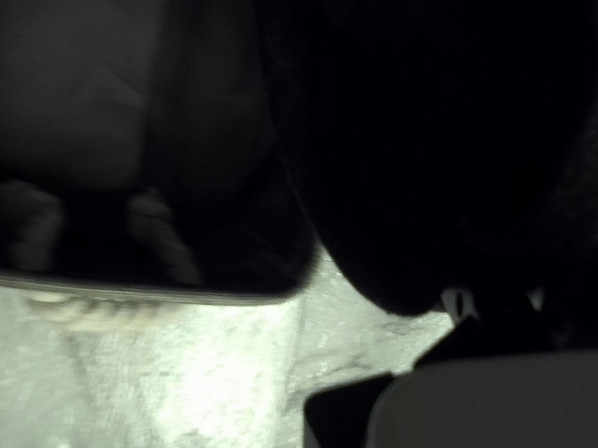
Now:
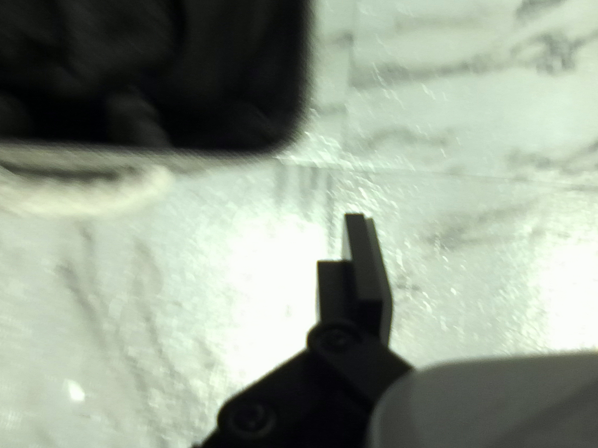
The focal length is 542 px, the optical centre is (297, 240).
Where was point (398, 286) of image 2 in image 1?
[355, 362]
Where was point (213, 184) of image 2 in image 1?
hidden
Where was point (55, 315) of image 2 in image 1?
[56, 380]
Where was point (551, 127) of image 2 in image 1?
hidden
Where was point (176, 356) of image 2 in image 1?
[157, 418]
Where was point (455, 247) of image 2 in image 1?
[408, 329]
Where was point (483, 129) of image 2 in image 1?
hidden
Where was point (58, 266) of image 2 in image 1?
[64, 337]
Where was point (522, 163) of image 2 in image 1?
hidden
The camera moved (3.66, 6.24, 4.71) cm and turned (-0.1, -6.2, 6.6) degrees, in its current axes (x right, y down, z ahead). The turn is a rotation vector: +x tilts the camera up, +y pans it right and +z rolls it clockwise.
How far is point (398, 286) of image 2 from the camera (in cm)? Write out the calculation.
In image 1: (355, 362)
Lens distortion: small
With the camera's turn undone = (355, 362) rotated by (0.1, 6.2, -6.6) degrees = (429, 352)
Shift in y = 352 - 286 = 66 px
Pixels from centre = 352 - 240 = 112 px
Depth = (focal length · move down - pixels from centre · move ahead) / shift = (542 · 6.24 - 112 · 4.71) / 66 = (3382.08 - 527.52) / 66 = 2854.56 / 66 = 43.3 cm
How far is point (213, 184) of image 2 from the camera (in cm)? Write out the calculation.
In image 1: hidden, so can't triangulate
Estimated depth ≈ 35.3 cm
